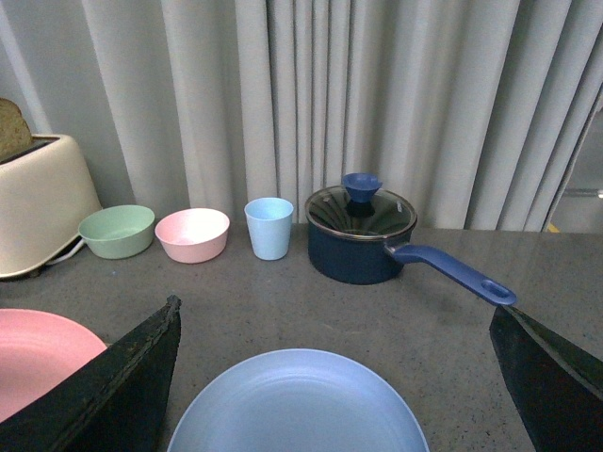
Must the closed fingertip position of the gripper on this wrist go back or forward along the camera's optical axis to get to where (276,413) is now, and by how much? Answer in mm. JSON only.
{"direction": "forward", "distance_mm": 265}

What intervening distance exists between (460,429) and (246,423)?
0.676ft

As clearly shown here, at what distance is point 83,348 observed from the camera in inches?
16.11

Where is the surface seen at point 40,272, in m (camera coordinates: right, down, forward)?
(-0.400, 0.064, 0.570)

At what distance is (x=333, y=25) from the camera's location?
20.63 inches

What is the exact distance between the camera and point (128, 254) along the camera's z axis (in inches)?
23.75

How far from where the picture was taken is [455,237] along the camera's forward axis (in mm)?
680

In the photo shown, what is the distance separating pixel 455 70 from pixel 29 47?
656mm

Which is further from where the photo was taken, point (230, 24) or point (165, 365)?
point (230, 24)

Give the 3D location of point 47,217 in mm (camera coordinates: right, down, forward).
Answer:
(-389, -21, 568)

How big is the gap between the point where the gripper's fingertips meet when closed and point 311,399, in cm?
31.5

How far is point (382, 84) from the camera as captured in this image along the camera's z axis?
23.57 inches

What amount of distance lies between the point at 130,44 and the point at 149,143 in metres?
0.156

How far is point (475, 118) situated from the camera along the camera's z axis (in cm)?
58.3

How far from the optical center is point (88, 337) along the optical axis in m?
0.402

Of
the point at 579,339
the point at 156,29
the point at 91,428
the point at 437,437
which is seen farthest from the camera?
the point at 156,29

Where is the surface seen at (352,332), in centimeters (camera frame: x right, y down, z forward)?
(6.4, 12.8, 46.9)

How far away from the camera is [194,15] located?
53.0cm

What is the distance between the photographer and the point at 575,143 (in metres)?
0.594

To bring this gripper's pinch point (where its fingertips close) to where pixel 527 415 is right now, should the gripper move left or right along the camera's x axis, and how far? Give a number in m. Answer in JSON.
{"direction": "right", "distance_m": 0.044}

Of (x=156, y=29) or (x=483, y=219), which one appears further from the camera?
(x=483, y=219)

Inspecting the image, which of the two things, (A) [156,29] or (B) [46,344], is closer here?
(B) [46,344]

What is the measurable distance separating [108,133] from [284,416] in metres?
0.559

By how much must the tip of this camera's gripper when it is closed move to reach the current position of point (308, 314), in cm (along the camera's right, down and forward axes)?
(0.1, 8.8, 39.8)

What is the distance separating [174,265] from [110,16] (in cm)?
37.5

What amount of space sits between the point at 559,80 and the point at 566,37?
5.7 cm

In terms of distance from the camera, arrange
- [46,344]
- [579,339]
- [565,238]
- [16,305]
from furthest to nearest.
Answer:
[565,238] → [16,305] → [579,339] → [46,344]
